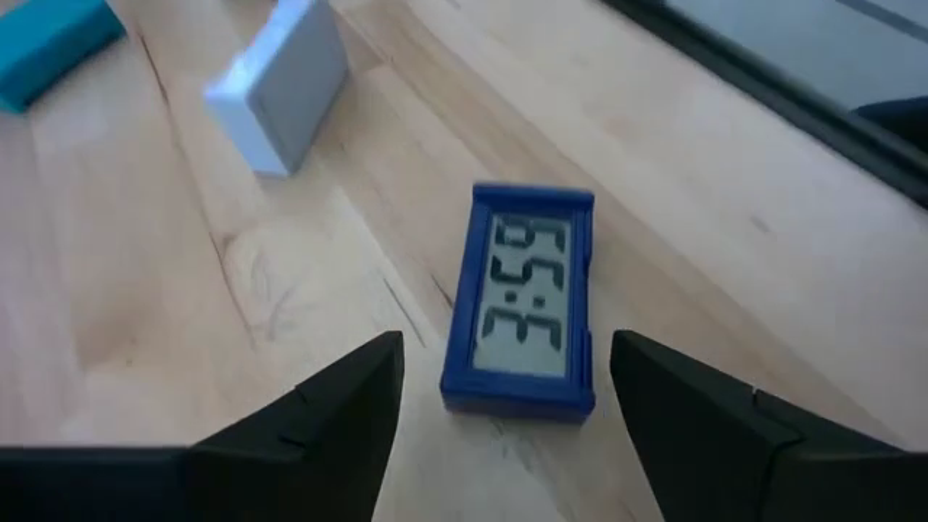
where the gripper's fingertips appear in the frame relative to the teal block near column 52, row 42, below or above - Below.
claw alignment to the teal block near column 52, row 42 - 0.185 m left / 0.077 m up.
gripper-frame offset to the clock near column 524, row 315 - 0.004 m right / 0.004 m up / 0.009 m forward.
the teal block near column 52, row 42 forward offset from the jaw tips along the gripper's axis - 0.118 m.
